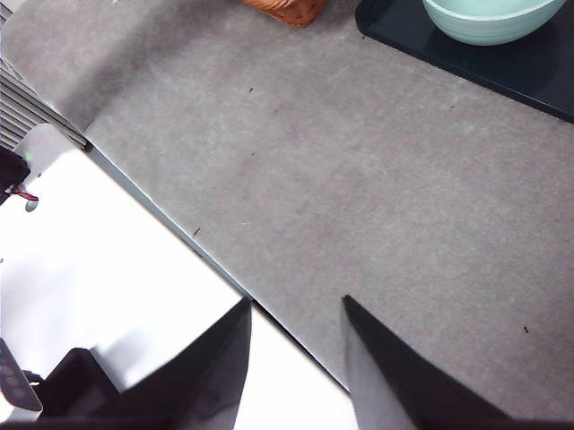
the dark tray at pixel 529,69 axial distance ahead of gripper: 23.7 centimeters.
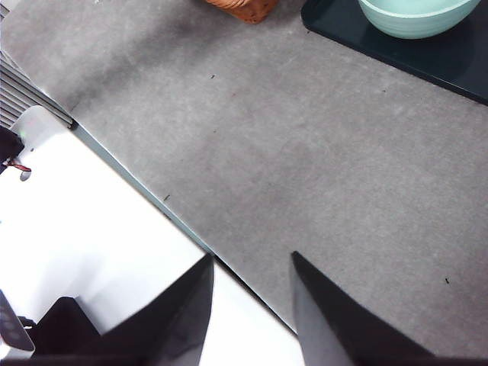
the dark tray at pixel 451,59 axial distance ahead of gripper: 23.7 centimeters.
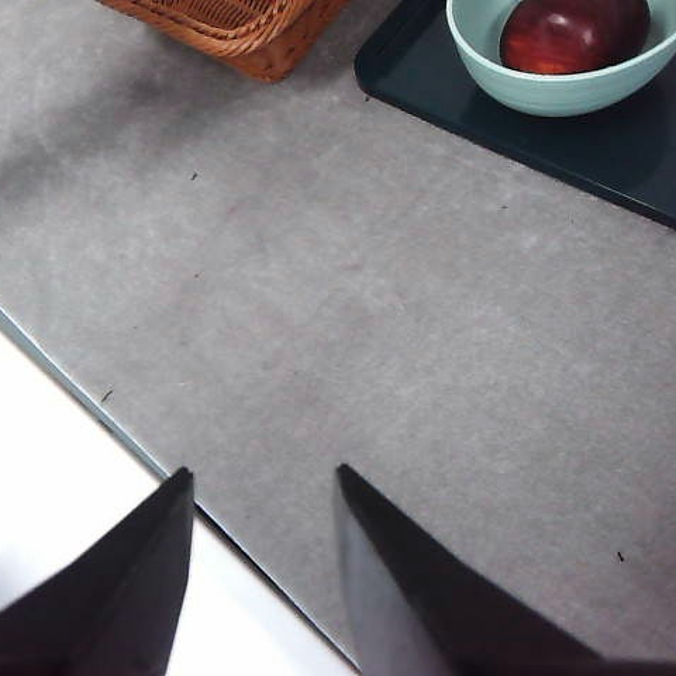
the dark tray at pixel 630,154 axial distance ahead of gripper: 23.5 centimeters.
